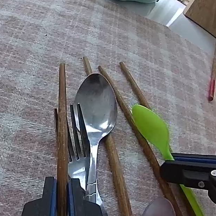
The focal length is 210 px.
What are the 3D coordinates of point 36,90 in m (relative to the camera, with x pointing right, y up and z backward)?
(-0.055, 0.014, -0.159)

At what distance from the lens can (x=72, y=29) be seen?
0.710ft

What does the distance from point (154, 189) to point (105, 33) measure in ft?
0.559

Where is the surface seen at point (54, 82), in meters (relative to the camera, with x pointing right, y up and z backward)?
(-0.043, 0.022, -0.171)

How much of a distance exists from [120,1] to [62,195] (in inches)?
11.52

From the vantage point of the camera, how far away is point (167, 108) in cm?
22.0

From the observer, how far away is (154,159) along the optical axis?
17.6 cm

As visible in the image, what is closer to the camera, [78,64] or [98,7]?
[78,64]

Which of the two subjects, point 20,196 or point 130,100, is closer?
point 20,196

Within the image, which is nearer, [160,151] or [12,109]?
[12,109]

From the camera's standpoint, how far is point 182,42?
322 mm

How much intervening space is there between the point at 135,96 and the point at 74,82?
0.061 metres

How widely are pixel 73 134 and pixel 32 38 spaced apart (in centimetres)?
10.3

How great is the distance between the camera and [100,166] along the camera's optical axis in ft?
0.502

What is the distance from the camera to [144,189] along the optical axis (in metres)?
0.160

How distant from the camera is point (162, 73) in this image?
0.807 ft

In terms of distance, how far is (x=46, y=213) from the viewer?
79mm
